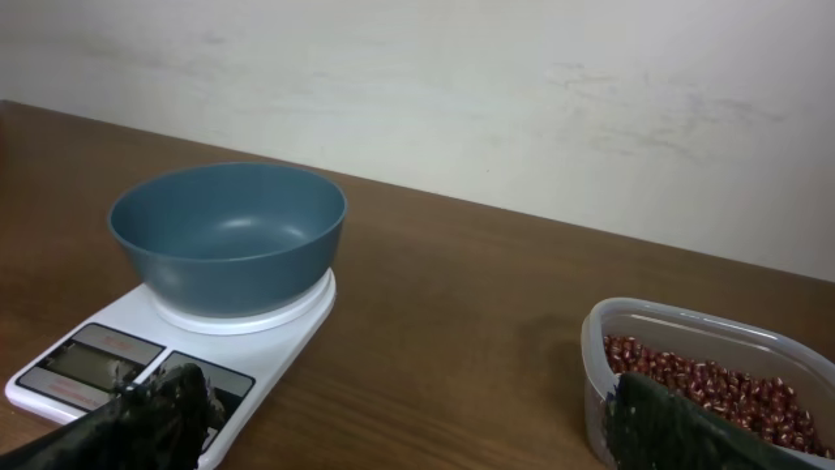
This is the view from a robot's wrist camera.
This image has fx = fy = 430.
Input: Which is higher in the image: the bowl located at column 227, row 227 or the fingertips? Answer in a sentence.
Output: The bowl located at column 227, row 227 is higher in the image.
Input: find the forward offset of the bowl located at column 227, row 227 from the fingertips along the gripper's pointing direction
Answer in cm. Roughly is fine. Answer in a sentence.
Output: Looking down the gripper's axis, the fingertips are behind the bowl located at column 227, row 227 by 29 cm.
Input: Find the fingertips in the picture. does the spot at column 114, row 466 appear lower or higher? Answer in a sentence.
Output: The spot at column 114, row 466 is lower in the picture.
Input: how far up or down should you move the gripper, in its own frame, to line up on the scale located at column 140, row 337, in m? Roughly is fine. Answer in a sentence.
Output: The gripper's vertical error to the scale located at column 140, row 337, expressed in its own frame, is 0.12 m down.
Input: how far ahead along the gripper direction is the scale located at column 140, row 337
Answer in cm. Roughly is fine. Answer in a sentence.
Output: The along-axis distance from the fingertips to the scale located at column 140, row 337 works out to 17 cm.
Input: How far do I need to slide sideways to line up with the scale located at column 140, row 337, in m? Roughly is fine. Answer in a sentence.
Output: Compared with the fingertips, the scale located at column 140, row 337 sits off to the side by 0.20 m left.
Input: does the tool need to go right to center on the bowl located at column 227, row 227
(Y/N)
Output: N
